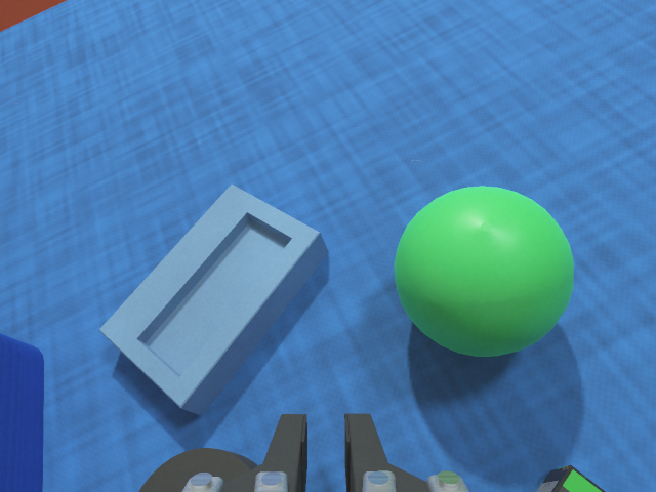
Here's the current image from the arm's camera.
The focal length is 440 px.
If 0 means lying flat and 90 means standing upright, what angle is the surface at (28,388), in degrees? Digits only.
90
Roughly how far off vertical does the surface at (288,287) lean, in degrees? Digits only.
0
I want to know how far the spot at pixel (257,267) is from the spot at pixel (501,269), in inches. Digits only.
4
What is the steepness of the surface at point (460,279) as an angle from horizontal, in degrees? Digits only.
36
